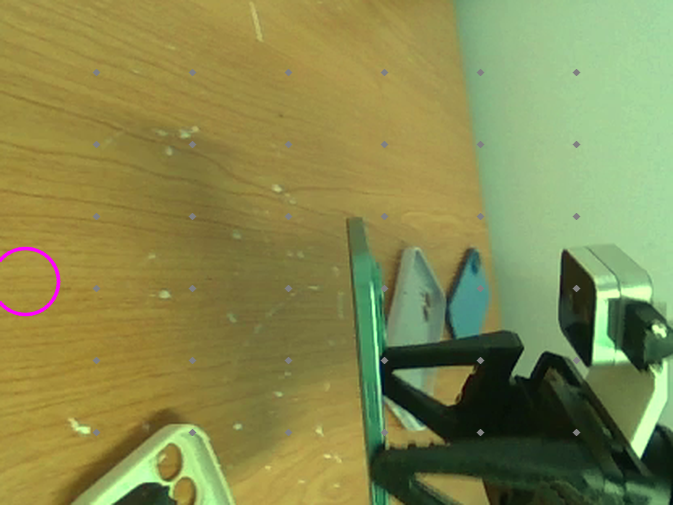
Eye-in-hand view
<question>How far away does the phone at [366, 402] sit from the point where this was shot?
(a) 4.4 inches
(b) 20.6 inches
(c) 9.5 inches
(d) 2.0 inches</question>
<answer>(c)</answer>
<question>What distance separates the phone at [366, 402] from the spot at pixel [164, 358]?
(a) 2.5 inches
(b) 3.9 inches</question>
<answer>(b)</answer>
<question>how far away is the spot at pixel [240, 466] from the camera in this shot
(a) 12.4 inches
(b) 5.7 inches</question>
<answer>(a)</answer>
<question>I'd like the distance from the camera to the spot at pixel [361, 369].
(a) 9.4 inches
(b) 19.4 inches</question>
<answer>(a)</answer>
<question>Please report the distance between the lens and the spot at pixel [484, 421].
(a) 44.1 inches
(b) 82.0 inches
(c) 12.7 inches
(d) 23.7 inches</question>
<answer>(c)</answer>
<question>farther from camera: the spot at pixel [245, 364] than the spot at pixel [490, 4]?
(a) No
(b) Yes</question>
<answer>(a)</answer>
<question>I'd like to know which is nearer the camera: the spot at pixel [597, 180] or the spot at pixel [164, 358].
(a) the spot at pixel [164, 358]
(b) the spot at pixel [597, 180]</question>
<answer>(a)</answer>
